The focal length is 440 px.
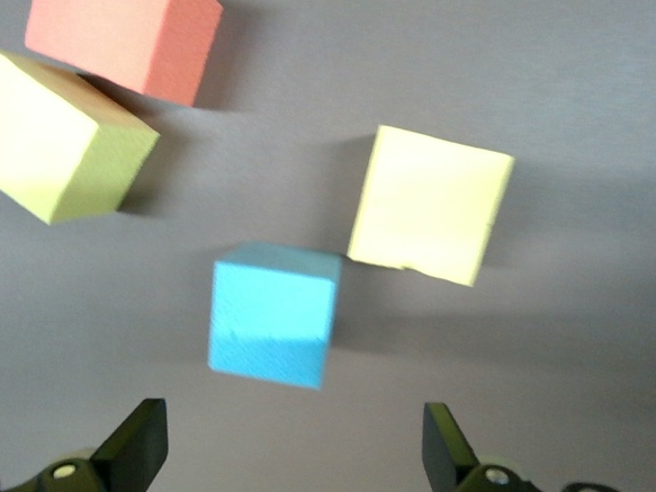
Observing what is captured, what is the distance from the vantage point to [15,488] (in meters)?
0.103

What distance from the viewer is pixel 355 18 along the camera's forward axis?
9.56 inches

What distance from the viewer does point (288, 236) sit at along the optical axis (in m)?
0.271

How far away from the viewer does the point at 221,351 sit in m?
0.222

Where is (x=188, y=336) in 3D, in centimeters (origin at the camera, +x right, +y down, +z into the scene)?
(-9.4, 6.1, 29.1)

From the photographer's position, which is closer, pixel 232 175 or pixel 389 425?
pixel 232 175

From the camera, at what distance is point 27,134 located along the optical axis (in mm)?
212

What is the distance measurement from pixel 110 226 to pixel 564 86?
0.928 feet

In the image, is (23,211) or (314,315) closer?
(314,315)

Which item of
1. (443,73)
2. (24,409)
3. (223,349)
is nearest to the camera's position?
(223,349)

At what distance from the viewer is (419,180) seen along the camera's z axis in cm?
19.9

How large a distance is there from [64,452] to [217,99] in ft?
0.932

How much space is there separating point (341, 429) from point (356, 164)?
0.577 ft

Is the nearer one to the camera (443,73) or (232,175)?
(443,73)

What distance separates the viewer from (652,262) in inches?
9.88

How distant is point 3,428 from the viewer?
32.2cm

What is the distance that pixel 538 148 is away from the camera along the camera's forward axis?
9.68 inches

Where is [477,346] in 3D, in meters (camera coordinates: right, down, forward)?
(0.094, 0.063, 0.271)

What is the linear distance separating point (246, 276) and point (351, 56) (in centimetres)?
13.6

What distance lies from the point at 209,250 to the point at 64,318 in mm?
120

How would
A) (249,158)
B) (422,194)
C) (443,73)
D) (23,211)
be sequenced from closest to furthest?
1. (422,194)
2. (443,73)
3. (249,158)
4. (23,211)

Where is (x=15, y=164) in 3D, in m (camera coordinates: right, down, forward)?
(-0.157, -0.041, 0.216)

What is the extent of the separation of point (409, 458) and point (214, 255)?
18.9 centimetres
